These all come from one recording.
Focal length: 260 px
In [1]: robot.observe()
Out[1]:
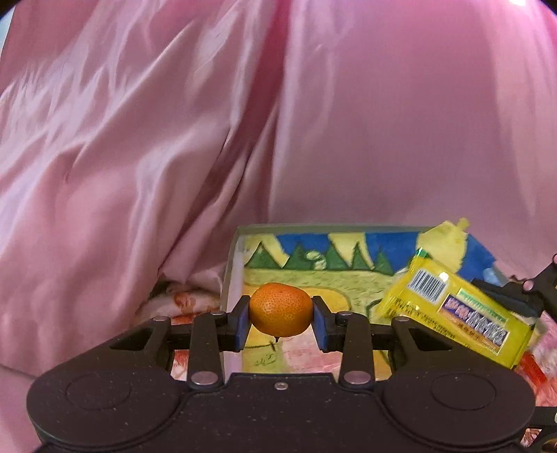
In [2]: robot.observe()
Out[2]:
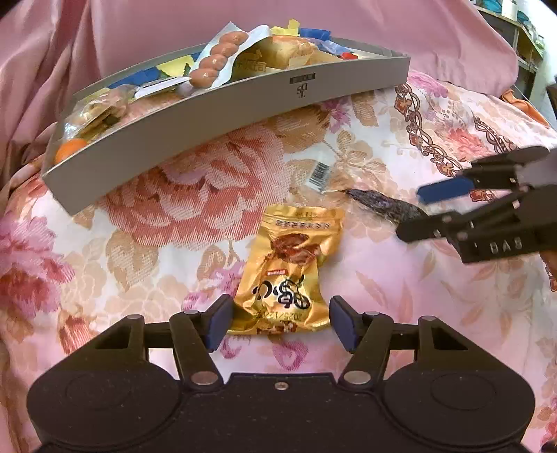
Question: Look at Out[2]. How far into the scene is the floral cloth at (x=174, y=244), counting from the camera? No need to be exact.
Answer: 18cm.

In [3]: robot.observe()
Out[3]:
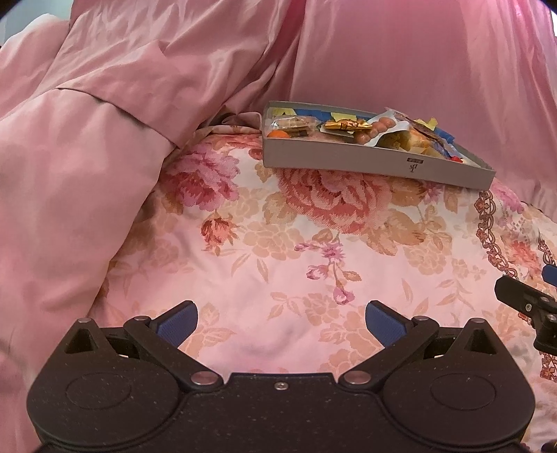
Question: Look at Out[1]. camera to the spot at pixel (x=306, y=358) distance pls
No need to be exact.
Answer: 19cm.

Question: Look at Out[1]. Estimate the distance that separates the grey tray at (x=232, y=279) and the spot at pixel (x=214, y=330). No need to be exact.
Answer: 19cm.

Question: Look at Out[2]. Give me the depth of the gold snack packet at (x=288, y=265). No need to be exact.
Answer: 16cm.

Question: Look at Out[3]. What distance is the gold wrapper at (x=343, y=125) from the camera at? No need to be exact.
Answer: 30cm.

